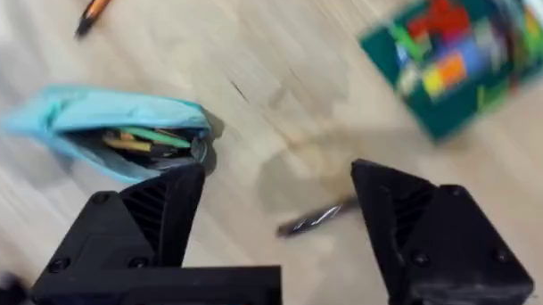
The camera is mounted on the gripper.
| distance from camera to the black pen located at (x=316, y=219) | 40.0 centimeters |
| the point at (x=2, y=222) or the point at (x=307, y=30) farther away | The point at (x=2, y=222) |
| dist the point at (x=307, y=30) to the black pen located at (x=316, y=219) | 23.0 centimeters |
